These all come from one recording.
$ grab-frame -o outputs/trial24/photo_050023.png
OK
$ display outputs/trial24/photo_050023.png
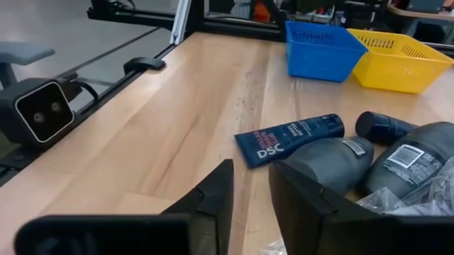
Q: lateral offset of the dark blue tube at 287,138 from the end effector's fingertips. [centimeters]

right 4.4

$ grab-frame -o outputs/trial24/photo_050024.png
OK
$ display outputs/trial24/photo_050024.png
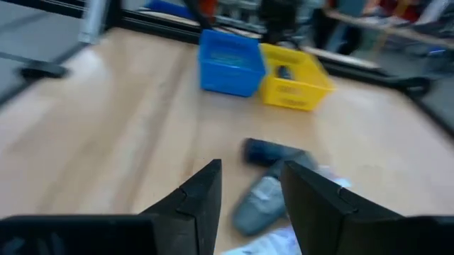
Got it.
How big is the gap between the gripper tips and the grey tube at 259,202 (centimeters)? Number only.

12.0

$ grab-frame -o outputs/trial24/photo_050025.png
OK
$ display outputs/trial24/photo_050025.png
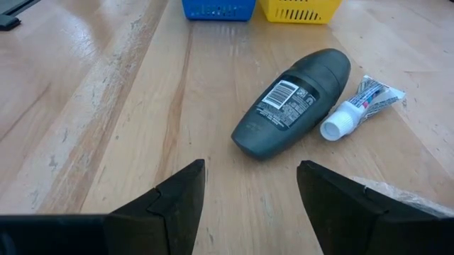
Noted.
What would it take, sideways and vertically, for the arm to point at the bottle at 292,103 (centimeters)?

right 3.0, up 1.8

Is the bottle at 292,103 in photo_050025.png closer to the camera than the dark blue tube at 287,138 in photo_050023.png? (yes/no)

Yes

